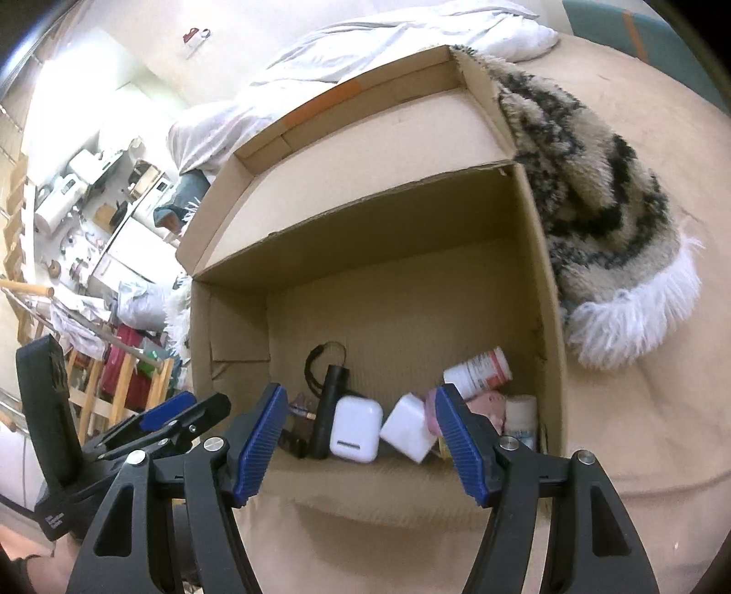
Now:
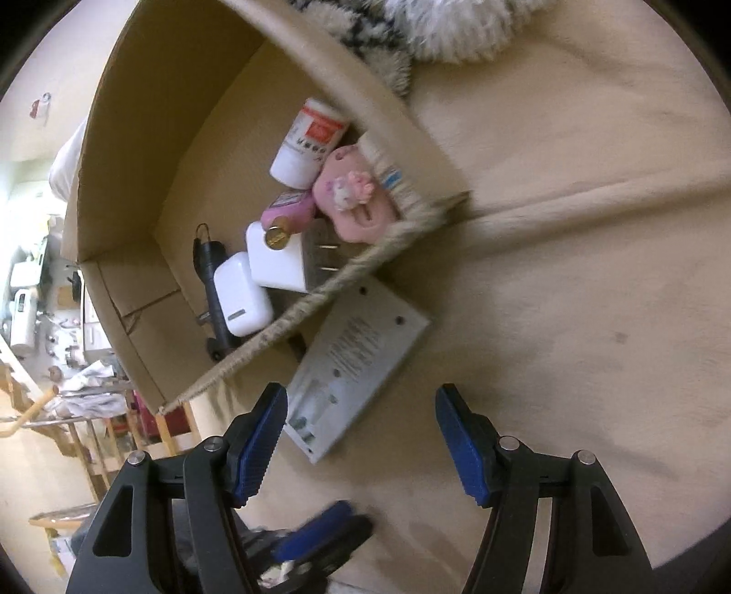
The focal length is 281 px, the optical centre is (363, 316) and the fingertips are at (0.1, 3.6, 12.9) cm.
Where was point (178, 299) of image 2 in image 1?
[264, 369]
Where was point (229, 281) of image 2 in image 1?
[353, 415]
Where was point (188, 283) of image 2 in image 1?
[287, 368]
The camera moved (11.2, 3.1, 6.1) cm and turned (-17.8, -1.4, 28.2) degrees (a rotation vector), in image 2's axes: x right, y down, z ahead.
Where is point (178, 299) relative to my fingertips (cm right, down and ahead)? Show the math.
Same point in image 1: (264, 369)
Lens distortion: too large to triangulate
Depth by eye ≈ 25.5 cm
Right of the camera ≈ -19.9 cm
Down from the camera ≈ -1.9 cm
From the fingertips = (right, down, depth) − fingertips = (-19.9, -1.9, 25.5) − (0.1, 3.6, 12.9) = (-20.0, -5.5, 12.6) cm
Between the fingers? no
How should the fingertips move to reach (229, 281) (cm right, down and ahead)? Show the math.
Same point in image 1: (353, 415)
Lens distortion: too large to triangulate
Depth by eye ≈ 17.3 cm
Right of the camera ≈ -9.0 cm
Down from the camera ≈ -2.4 cm
From the fingertips = (right, down, depth) − fingertips = (-9.0, -2.4, 17.3) − (0.1, 3.6, 12.9) = (-9.1, -6.0, 4.4) cm
Between the fingers? no
